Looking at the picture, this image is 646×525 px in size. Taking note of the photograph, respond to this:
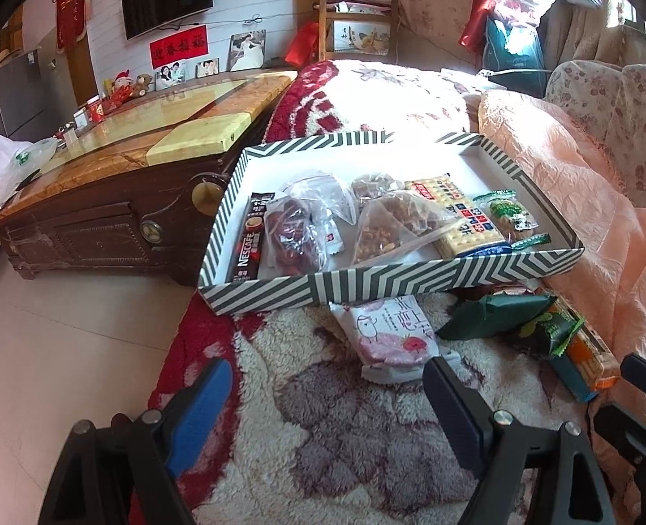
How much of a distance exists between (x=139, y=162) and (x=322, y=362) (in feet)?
1.583

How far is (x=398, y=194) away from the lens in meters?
0.205

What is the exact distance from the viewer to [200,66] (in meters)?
1.409

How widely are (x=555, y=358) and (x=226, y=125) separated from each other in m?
0.563

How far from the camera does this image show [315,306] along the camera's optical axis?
0.197 m

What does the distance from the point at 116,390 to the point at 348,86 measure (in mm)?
846

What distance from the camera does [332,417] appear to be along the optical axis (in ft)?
0.459

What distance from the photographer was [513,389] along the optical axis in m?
0.148

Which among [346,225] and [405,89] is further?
[405,89]

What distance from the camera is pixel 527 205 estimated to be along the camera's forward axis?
0.784 feet

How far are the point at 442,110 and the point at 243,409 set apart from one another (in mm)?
441

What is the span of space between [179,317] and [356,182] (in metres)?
0.625

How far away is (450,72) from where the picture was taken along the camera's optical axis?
531 millimetres

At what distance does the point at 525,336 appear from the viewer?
15.6 cm

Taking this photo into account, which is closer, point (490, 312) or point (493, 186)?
point (490, 312)

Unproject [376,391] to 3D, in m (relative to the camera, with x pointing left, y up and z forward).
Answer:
(-0.033, -0.078, 0.152)

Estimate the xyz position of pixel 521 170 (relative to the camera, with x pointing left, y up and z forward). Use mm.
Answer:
(-225, 110, 242)

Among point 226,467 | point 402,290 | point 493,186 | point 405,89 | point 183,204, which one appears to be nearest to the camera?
point 226,467

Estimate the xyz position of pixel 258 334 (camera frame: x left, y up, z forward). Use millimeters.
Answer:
(45, -50, 184)

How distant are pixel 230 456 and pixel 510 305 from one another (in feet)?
0.635

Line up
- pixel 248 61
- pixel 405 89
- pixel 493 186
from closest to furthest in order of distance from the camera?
pixel 493 186
pixel 405 89
pixel 248 61

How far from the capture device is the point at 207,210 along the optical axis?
0.512 meters

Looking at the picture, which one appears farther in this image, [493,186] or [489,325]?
[493,186]
